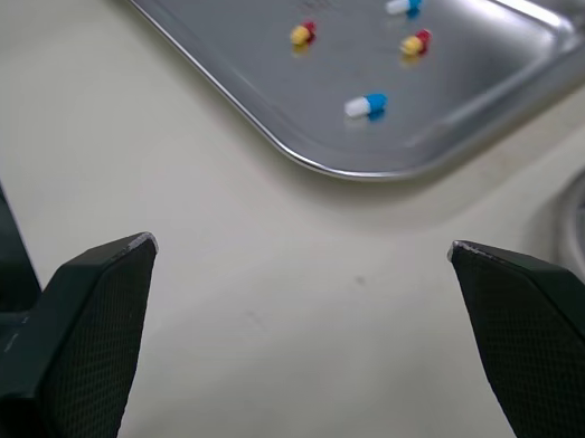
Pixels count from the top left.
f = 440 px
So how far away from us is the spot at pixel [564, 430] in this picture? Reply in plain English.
Looks like 6.7 centimeters.
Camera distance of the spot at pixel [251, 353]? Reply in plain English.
14.4 centimeters.
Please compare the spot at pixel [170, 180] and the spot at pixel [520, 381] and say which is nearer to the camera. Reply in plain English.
The spot at pixel [520, 381].
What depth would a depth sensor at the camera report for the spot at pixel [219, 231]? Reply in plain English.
Roughly 17.4 centimeters from the viewpoint.
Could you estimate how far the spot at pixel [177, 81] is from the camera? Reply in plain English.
Estimated at 23.4 centimeters.
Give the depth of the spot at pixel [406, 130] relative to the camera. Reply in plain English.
Approximately 20.3 centimeters.
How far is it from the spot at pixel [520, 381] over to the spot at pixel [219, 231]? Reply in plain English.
They're about 12.1 centimeters apart.
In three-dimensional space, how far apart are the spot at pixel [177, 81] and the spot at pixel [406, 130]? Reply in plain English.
Approximately 12.4 centimeters.
